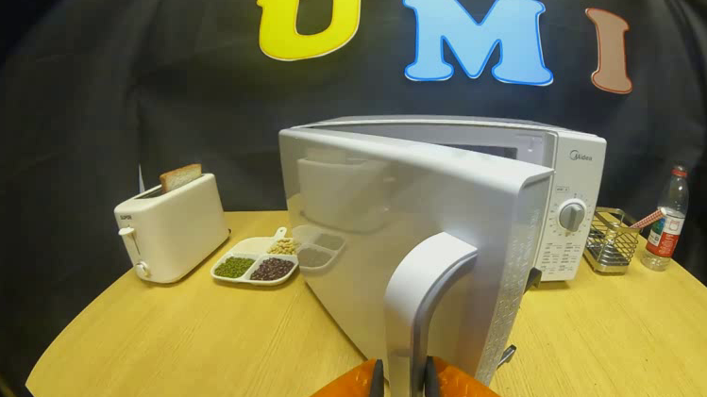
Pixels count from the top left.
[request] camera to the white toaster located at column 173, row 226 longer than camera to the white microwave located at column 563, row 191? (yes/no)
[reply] Yes.
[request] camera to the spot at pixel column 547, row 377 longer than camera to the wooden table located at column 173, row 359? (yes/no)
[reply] No.
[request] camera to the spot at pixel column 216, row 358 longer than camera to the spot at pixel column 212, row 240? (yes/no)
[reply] No.
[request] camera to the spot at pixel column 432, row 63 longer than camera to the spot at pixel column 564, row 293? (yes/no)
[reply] Yes.
